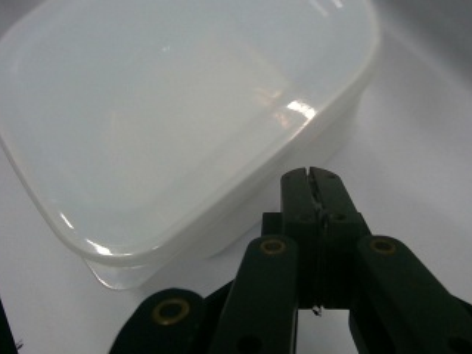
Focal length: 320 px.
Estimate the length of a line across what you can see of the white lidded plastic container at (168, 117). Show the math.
Physical size ≈ 13.2 cm
Edge pixels: (3, 144), (337, 144)
Apparent size = 337 − 3 = 334 px
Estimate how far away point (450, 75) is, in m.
0.162
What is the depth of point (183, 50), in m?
0.112
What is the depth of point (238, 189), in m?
0.096
